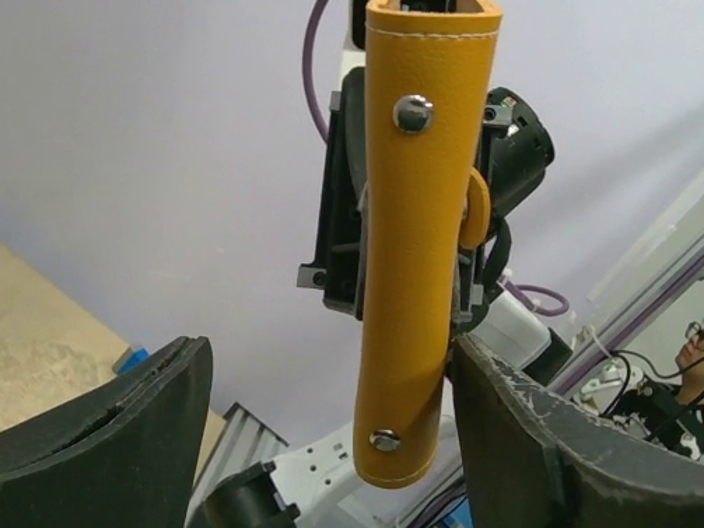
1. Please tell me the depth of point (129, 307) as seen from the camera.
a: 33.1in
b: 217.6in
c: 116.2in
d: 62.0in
a: 33.1in
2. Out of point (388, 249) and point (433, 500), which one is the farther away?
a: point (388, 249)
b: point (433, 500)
b: point (433, 500)
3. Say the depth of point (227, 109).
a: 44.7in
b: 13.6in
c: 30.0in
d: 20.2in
c: 30.0in
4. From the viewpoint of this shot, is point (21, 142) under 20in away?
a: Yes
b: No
b: No
